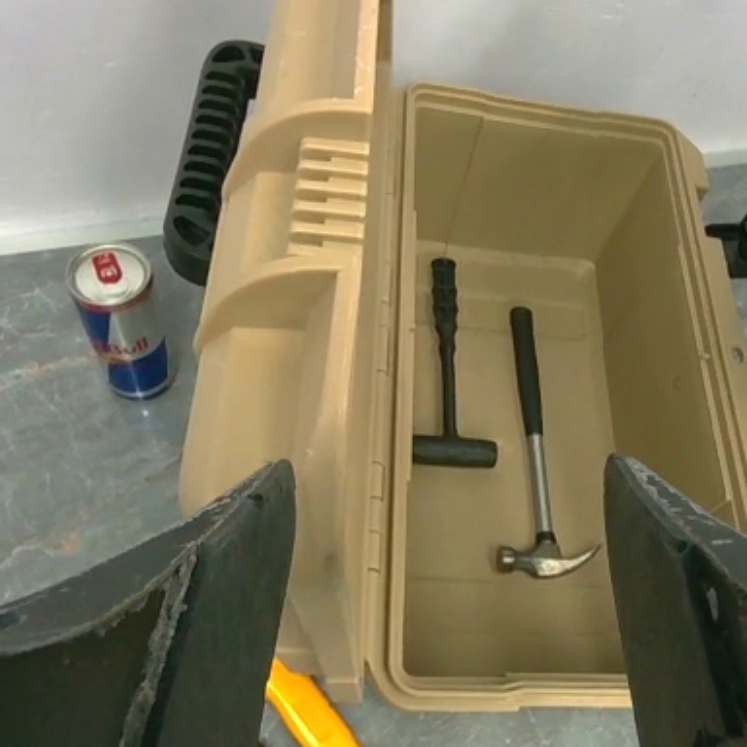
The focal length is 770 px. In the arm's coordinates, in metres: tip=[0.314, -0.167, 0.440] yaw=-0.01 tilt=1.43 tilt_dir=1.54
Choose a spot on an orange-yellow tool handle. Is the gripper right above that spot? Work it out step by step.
Orange-yellow tool handle: at (298, 699)
Spot straight below the gripper: (330, 742)
Error right in the image ≈ -0.023 m
Error up in the image ≈ 0.025 m
Image right, in the arm's axes = (cos(yaw), sin(yaw)) = (cos(-0.01), sin(-0.01)) = (1.000, -0.010)
Image up, in the arm's axes = (-sin(yaw), cos(yaw)) = (0.010, 1.000)
Move = error right × image right + error up × image up = -0.023 × (1.000, -0.010) + 0.025 × (0.010, 1.000) = (-0.023, 0.025) m
New position = tip + move = (0.314, -0.167) + (-0.023, 0.025) = (0.291, -0.142) m
Length of the move = √((-0.023)² + 0.025²) = 0.034 m
Lined up (within 0.02 m)? 0.034 ≥ 0.02, so no
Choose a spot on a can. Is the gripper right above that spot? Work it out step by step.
Can: at (107, 277)
Spot straight below the gripper: (330, 742)
Error right in the image ≈ -0.174 m
Error up in the image ≈ 0.256 m
Image right, in the arm's axes = (cos(yaw), sin(yaw)) = (cos(-0.01), sin(-0.01)) = (1.000, -0.010)
Image up, in the arm's axes = (-sin(yaw), cos(yaw)) = (0.010, 1.000)
Move = error right × image right + error up × image up = -0.174 × (1.000, -0.010) + 0.256 × (0.010, 1.000) = (-0.171, 0.258) m
New position = tip + move = (0.314, -0.167) + (-0.171, 0.258) = (0.143, 0.091) m
Length of the move = √((-0.171)² + 0.258²) = 0.310 m
Lined up (within 0.02 m)? 0.310 ≥ 0.02, so no
